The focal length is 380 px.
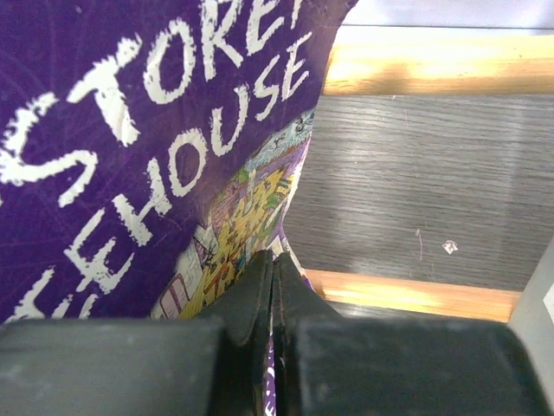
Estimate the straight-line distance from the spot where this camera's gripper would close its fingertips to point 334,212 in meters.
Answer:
0.094

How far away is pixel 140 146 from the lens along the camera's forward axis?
69 millimetres

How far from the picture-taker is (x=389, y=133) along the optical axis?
0.226 m

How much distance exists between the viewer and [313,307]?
0.289 ft

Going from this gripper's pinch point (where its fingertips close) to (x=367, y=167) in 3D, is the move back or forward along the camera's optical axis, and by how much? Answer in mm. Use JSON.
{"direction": "forward", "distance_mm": 80}

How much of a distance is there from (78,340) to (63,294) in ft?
0.127

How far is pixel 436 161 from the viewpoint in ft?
0.718

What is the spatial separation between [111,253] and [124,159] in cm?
1.9

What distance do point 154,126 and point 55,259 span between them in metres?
0.029

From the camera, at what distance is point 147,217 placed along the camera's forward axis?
7.8 cm

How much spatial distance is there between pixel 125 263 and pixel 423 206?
0.185 meters

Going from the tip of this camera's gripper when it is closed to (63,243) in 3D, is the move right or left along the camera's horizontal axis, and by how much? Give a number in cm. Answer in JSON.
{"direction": "left", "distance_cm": 3.3}

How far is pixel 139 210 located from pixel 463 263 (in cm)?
19.4

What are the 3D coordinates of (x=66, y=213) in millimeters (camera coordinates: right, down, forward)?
(-34, 1, 60)

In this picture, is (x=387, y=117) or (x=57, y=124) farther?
(x=387, y=117)

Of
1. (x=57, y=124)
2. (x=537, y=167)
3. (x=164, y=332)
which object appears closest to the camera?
(x=164, y=332)

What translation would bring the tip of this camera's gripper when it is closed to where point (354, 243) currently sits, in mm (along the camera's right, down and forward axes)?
(50, 2, 80)

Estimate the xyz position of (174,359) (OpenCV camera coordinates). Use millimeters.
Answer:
(-9, 13, 32)

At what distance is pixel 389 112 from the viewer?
227 millimetres

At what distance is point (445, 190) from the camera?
0.217 m

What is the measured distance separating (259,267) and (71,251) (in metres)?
0.065

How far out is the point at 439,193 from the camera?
0.714 ft

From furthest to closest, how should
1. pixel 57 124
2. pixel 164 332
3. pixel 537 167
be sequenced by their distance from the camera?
pixel 537 167 → pixel 57 124 → pixel 164 332

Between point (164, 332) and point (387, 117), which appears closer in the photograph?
point (164, 332)

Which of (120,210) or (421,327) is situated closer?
(421,327)

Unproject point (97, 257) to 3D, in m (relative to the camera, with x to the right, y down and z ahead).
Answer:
(-0.034, 0.009, 0.070)

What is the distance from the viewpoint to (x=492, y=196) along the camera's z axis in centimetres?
21.0
